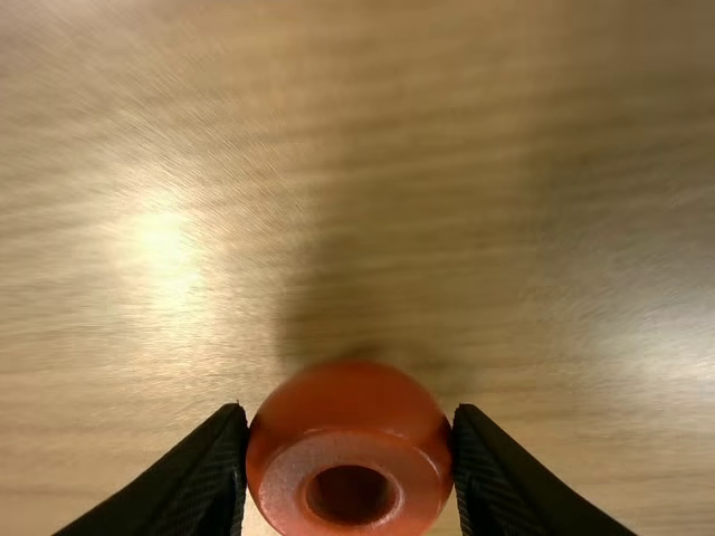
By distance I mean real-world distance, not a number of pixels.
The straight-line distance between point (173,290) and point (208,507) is 5 cm.
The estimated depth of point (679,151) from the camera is 9 cm.
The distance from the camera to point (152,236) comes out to 10 cm.
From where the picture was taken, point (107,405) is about 12 cm away.
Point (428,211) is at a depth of 9 cm.
